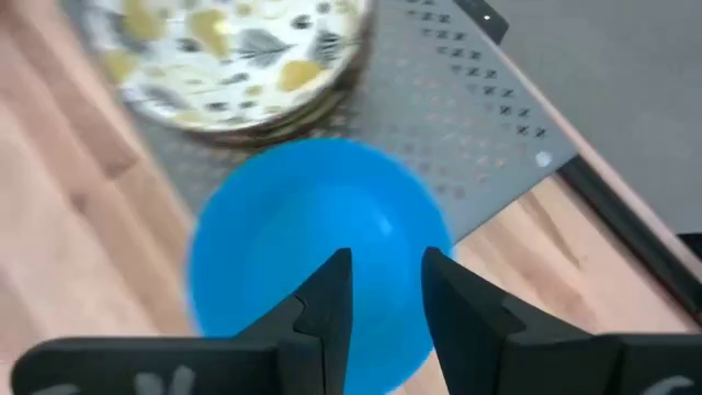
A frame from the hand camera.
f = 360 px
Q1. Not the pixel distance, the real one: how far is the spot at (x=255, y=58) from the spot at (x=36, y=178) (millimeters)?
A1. Roughly 324 mm.

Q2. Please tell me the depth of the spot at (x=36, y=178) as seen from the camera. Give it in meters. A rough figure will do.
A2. Its depth is about 0.36 m.

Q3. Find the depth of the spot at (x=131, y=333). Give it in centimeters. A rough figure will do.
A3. It's roughly 34 cm from the lens.

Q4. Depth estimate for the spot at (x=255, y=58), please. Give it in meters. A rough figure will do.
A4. That's 0.19 m.

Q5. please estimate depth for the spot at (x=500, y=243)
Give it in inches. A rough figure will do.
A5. Close to 14 in.

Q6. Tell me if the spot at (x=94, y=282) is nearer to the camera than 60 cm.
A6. Yes.

